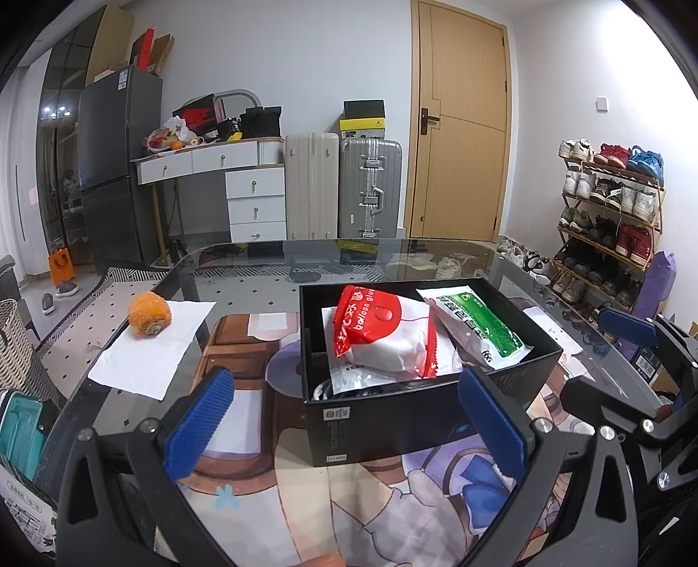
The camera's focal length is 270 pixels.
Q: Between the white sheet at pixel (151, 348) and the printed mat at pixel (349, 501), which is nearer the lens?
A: the printed mat
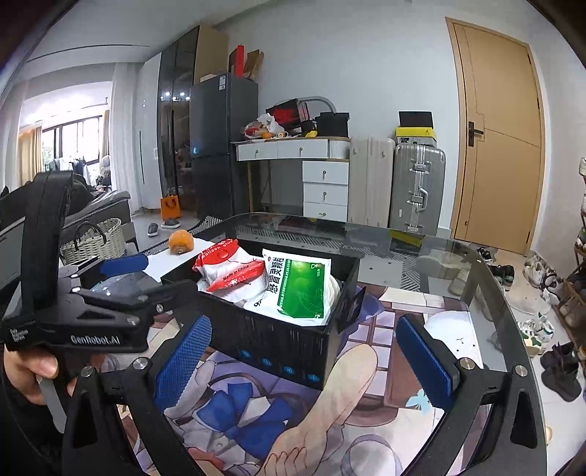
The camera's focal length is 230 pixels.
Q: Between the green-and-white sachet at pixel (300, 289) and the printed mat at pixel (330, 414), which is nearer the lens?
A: the printed mat
